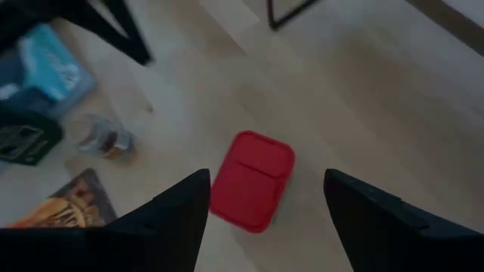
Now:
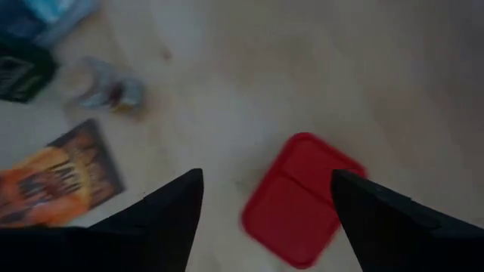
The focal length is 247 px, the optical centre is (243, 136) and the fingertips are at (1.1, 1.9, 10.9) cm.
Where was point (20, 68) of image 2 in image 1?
[32, 134]
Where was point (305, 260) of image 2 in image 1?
[259, 223]
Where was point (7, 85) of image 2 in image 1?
[21, 150]
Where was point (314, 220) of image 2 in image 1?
[261, 190]
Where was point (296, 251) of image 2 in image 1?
[250, 218]
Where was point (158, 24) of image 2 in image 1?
[143, 88]
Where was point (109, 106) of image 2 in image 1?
[103, 152]
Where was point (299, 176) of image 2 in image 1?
[245, 159]
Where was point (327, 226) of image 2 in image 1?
[272, 192]
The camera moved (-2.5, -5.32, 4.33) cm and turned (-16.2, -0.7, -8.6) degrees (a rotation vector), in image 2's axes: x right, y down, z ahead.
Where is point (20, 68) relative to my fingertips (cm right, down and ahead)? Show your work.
Same point in image 1: (32, 134)
Lens distortion: small
Corrected for the turn = (32, 134) rotated by (16.2, 0.7, 8.6) degrees = (32, 29)
Parallax in y = 29 - 68 = -39 px
Pixels from centre = 29 - 136 = -107 px
Depth = (focal length × move down - pixels from centre × move ahead) / parallax = (247 × (-5.32) - (-107) × 4.33) / (-39) = (-1314.04 - (-463.31)) / (-39) = -850.73 / (-39) = 21.8 cm
Right of the camera ≈ -20.0 cm
Down from the camera ≈ -6.1 cm
From the fingertips = (right, down, depth) - fingertips = (-20.0, -6.1, 21.8) - (1.1, 1.9, 10.9) = (-21.1, -8.0, 10.9) cm
Between the fingers? no
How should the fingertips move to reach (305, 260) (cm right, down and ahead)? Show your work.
Same point in image 1: (259, 223)
Lens distortion: small
Corrected for the turn = (259, 223) rotated by (16.2, 0.7, 8.6) degrees = (254, 152)
Parallax in y = 152 - 260 = -108 px
Pixels from centre = 152 - 136 = 16 px
Depth = (focal length × move down - pixels from centre × move ahead) / parallax = (247 × (-5.32) - 16 × 4.33) / (-108) = (-1314.04 - 69.28) / (-108) = -1383.32 / (-108) = 12.8 cm
Right of the camera = (x - centre x) × depth / focal length = (305 - 243) × 12.8 / 247 = 3.2 cm
Down from the camera = (y - centre y) × depth / focal length = (260 - 136) × 12.8 / 247 = 6.4 cm
From the fingertips = (right, down, depth) - fingertips = (3.2, 6.4, 12.8) - (1.1, 1.9, 10.9) = (2.1, 4.5, 1.9) cm
Between the fingers? no
